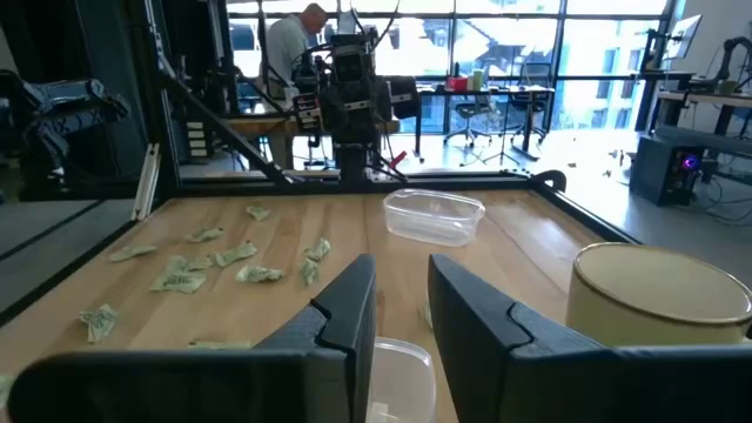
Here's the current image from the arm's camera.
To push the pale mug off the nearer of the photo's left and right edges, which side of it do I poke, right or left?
left
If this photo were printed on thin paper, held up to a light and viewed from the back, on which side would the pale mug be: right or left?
left
